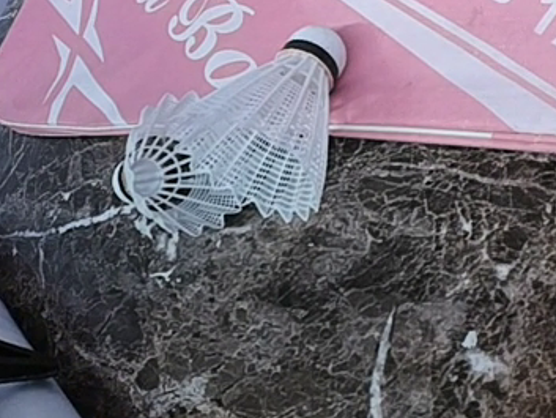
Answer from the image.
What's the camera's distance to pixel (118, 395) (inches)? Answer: 10.0
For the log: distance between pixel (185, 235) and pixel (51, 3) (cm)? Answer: 34.8
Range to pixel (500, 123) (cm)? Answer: 17.5
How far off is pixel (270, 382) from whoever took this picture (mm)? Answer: 206
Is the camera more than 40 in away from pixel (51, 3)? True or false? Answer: false
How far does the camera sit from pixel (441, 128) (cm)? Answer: 19.0
